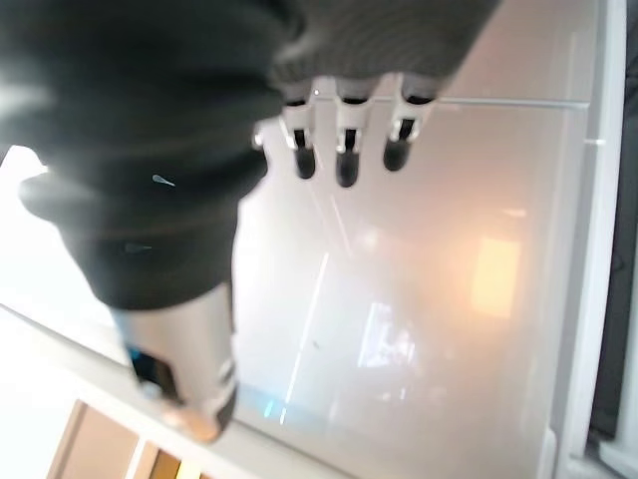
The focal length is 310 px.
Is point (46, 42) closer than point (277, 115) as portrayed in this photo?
Yes

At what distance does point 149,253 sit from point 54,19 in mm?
38

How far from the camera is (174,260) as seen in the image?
64 mm

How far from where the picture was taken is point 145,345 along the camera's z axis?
0.238ft

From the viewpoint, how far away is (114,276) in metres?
0.064

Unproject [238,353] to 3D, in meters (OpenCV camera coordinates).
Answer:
(-0.084, 0.125, 0.397)

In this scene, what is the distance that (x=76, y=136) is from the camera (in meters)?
0.047

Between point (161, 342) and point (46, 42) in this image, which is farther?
point (161, 342)

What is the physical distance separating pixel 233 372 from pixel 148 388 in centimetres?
2.2

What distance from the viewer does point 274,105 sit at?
0.061 meters

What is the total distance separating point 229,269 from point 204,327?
1.5 cm

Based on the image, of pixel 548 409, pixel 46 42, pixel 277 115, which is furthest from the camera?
pixel 548 409

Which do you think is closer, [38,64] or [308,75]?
[38,64]

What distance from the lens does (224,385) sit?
0.088 m

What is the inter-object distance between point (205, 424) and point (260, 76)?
88 mm

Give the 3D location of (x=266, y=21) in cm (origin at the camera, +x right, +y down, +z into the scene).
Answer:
(-0.6, -3.6, 4.8)

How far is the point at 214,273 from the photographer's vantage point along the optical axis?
71 millimetres

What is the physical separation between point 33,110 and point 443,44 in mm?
73

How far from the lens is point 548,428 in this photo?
0.934 ft

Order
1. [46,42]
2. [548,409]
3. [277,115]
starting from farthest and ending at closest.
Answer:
[548,409], [277,115], [46,42]

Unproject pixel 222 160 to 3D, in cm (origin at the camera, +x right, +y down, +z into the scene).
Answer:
(-1.5, -1.8, 5.9)

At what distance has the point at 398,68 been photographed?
0.227 feet
